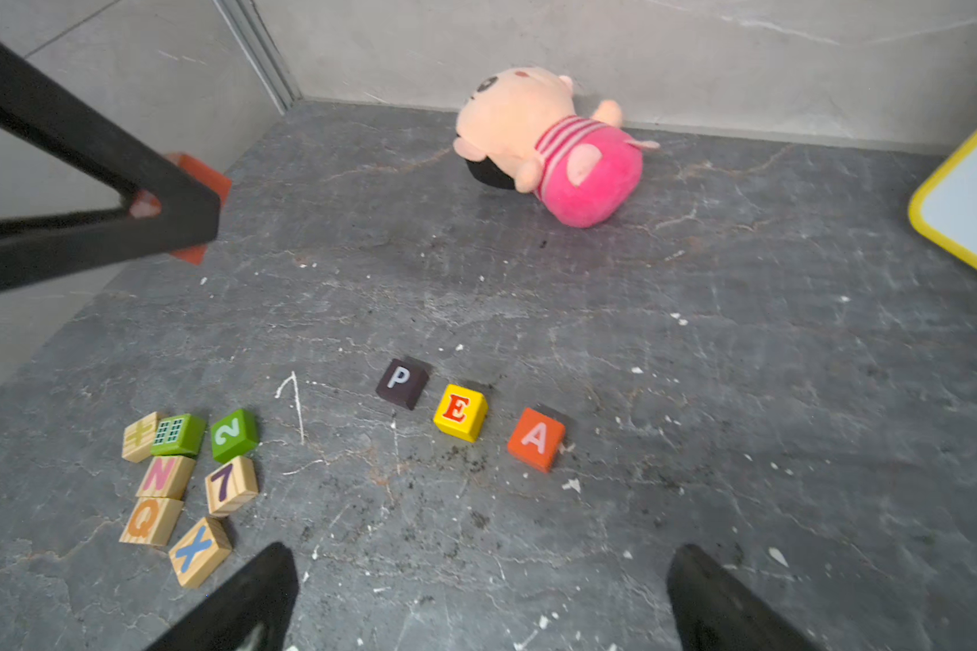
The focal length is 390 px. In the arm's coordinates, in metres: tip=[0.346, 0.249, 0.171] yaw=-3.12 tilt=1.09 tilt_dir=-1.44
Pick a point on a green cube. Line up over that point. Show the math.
Green cube: pixel (234, 436)
Going straight down, the gripper lands at: (544, 602)
Offset right in the picture ~ -0.235 m
Offset up in the picture ~ 0.103 m
Picture right, in the arm's axes = (cos(yaw), sin(yaw)) = (cos(-3.12), sin(-3.12)) = (-1.000, -0.022)
Picture up, in the arm's axes = (-sin(yaw), cos(yaw)) = (0.022, -1.000)
Move = offset right * picture right + offset up * picture up = -0.235 * (-1.000, -0.022) + 0.103 * (0.022, -1.000) = (0.237, -0.098) m
Goal = tip + move = (0.346, 0.249) + (0.237, -0.098) = (0.583, 0.151) m
Length of the move = sqrt(0.237**2 + (-0.098)**2) = 0.256 m
Lined up before moving (within 0.02 m)? 0.256 >= 0.02, so no
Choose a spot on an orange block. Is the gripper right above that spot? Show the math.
Orange block: pixel (536, 438)
Going straight down, the gripper lands at: (544, 602)
Offset right in the picture ~ 0.003 m
Offset up in the picture ~ 0.084 m
Picture right, in the arm's axes = (cos(yaw), sin(yaw)) = (cos(-3.12), sin(-3.12)) = (-1.000, -0.022)
Picture up, in the arm's axes = (-sin(yaw), cos(yaw)) = (0.022, -1.000)
Move = offset right * picture right + offset up * picture up = 0.003 * (-1.000, -0.022) + 0.084 * (0.022, -1.000) = (-0.001, -0.084) m
Goal = tip + move = (0.346, 0.249) + (-0.001, -0.084) = (0.345, 0.165) m
Length of the move = sqrt((-0.001)**2 + (-0.084)**2) = 0.084 m
Lined up (within 0.02 m)? 0.084 >= 0.02, so no
